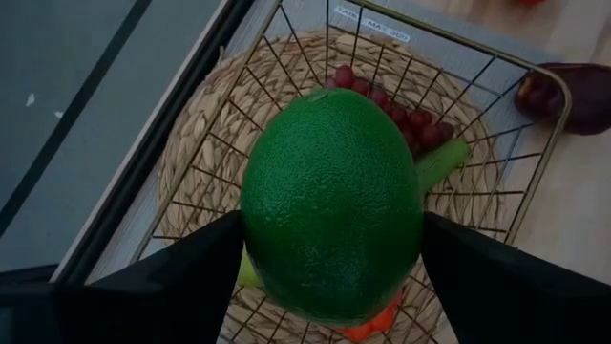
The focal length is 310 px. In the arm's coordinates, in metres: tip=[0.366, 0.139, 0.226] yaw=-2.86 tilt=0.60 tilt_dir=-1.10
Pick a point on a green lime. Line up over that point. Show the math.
Green lime: at (329, 220)
Spot straight below the gripper: (336, 228)
Error right in the image ~ -0.001 m
Error up in the image ~ 0.000 m
Image right, in the arm's axes = (cos(yaw), sin(yaw)) = (cos(-2.86), sin(-2.86)) = (-0.961, -0.278)
Image up, in the arm's axes = (-sin(yaw), cos(yaw)) = (0.278, -0.961)
Move = error right * image right + error up * image up = -0.001 * (-0.961, -0.278) + 0.000 * (0.278, -0.961) = (0.001, 0.000) m
Target = tip + move = (0.366, 0.139) + (0.001, 0.000) = (0.367, 0.139) m
Distance to move = sqrt(0.001**2 + 0.000**2) = 0.001 m
Lined up before moving (within 0.02 m)? 0.001 < 0.02, so yes
